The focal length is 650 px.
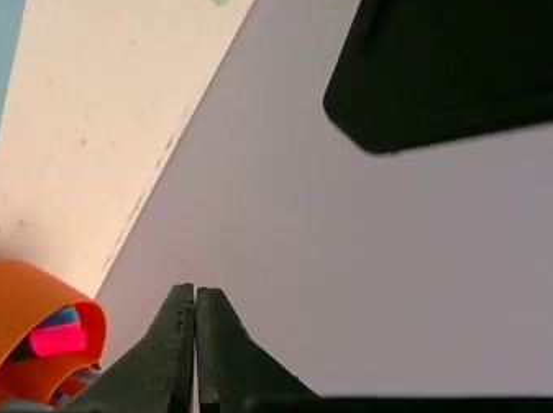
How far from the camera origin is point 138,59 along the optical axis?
57.9 cm

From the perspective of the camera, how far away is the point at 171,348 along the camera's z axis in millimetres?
102

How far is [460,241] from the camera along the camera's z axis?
635 millimetres

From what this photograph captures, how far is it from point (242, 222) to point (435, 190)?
19.6 centimetres

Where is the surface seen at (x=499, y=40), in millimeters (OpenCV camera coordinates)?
(25, -19, 76)

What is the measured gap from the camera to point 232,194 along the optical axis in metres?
0.692

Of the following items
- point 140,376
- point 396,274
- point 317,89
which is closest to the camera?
point 140,376

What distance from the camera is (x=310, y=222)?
0.668 metres

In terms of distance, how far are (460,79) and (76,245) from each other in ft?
1.910

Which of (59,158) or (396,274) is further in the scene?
(396,274)

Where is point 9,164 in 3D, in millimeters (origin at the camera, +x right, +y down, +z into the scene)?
(-208, -33, 482)

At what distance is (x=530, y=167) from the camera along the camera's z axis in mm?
635

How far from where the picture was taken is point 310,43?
2.321 feet

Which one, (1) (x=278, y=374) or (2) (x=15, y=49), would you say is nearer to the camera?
(1) (x=278, y=374)

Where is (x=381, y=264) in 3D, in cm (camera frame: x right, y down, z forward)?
(10.1, 5.7, 64.5)

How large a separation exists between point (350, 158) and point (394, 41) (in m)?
0.589

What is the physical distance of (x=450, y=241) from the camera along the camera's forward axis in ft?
2.089

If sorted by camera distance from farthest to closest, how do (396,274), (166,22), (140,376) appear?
(396,274) → (166,22) → (140,376)

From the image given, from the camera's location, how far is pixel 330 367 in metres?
0.635

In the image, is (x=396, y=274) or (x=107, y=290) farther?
(x=107, y=290)

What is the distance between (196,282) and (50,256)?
6.31 inches

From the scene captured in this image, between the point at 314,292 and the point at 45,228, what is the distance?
0.882 ft

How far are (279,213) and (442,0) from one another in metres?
0.597
